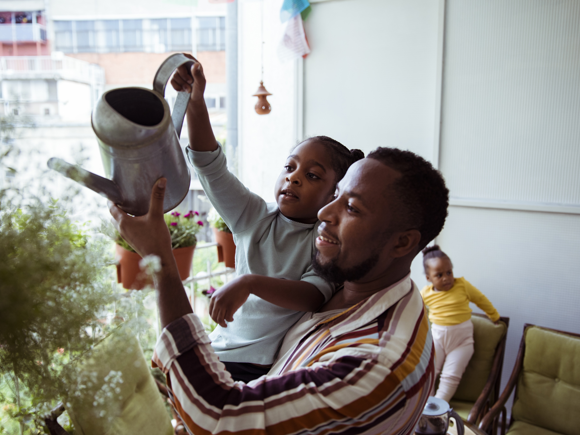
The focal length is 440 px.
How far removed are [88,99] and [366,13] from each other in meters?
2.08

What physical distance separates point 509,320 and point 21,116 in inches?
117

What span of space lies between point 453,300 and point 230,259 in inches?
57.4

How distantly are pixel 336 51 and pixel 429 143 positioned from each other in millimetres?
981

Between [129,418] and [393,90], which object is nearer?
[129,418]

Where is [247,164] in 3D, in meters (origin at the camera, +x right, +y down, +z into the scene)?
(-0.38, -0.47, 3.87)

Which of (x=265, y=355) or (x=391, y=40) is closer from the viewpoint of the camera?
(x=265, y=355)

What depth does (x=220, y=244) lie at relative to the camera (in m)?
2.90

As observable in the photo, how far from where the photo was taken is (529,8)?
8.72 ft

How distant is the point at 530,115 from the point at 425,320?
237 centimetres

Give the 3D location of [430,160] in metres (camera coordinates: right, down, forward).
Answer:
(0.99, -0.40, 3.08)

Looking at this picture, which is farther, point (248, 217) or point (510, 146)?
point (510, 146)

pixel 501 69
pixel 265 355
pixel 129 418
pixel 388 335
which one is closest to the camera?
pixel 388 335

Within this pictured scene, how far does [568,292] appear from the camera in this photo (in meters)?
2.73

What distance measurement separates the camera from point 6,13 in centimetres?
264

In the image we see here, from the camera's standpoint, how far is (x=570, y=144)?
264cm

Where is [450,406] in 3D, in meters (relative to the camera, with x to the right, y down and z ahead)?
(0.68, 0.81, 1.87)

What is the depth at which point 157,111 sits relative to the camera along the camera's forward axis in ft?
2.33

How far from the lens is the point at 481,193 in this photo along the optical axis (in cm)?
291

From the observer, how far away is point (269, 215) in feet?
3.77

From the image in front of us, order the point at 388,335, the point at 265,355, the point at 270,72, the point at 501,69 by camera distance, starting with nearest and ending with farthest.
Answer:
the point at 388,335
the point at 265,355
the point at 501,69
the point at 270,72

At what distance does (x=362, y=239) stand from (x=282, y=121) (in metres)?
2.84

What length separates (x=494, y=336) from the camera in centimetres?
266
